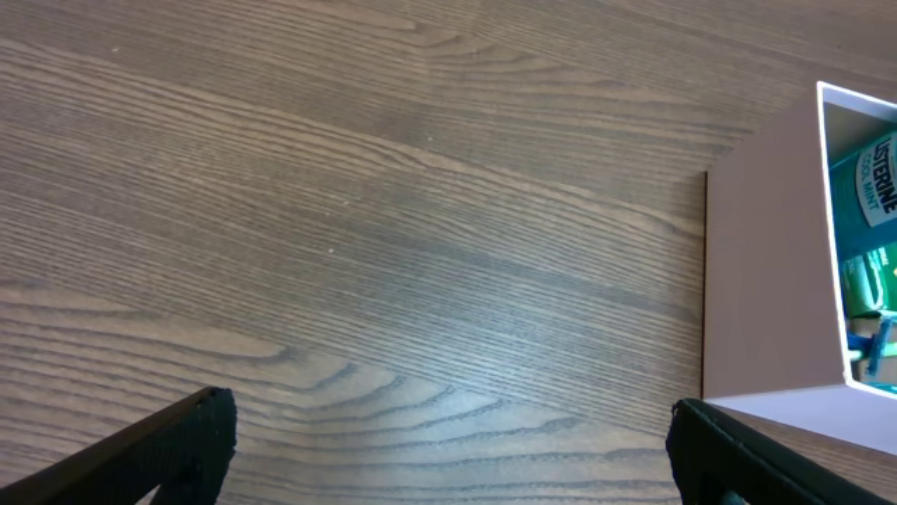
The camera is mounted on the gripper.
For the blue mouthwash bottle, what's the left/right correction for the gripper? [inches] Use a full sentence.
In the left-right direction, the blue mouthwash bottle is displaced from the claw by 10.2 inches to the right.
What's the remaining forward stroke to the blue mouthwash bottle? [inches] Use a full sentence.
Depth-wise, along the approach, the blue mouthwash bottle lies in front of the fingers by 8.0 inches.
